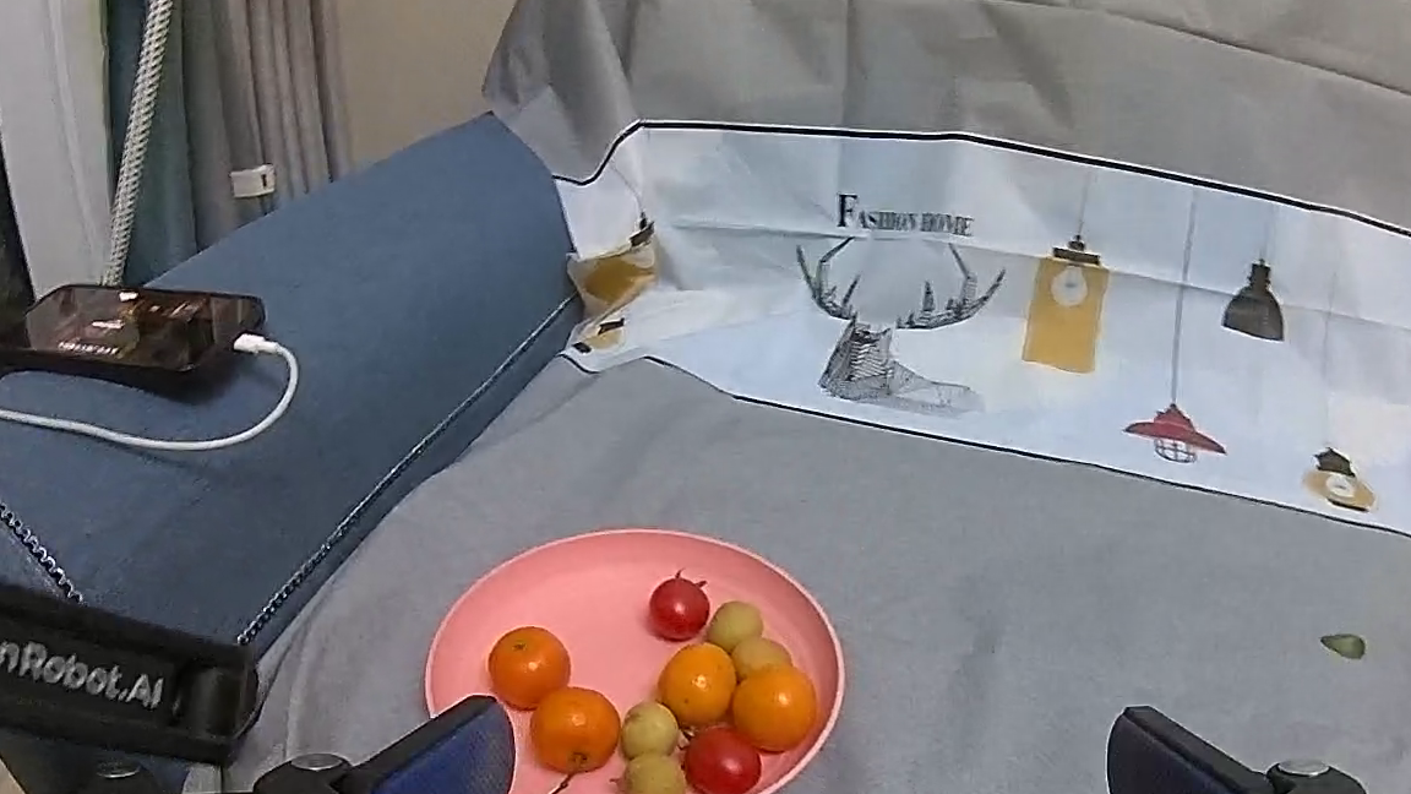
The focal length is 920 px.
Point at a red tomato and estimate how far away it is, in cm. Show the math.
Position in the image: (722, 765)
Endpoints: (690, 737), (748, 791)
Apparent size = sqrt((748 - 690)^2 + (791 - 737)^2) = 79 px
Physical size ≈ 3.4 cm
Distance = focal length * physical size / apparent size = 920 * 3.4 / 79 = 39.6 cm
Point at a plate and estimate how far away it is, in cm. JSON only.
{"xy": [586, 588], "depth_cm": 47.9}
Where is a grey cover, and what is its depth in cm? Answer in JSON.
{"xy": [1116, 12], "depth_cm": 65.2}
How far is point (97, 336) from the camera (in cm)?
35.3
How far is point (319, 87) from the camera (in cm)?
95.5
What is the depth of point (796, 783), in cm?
39.8
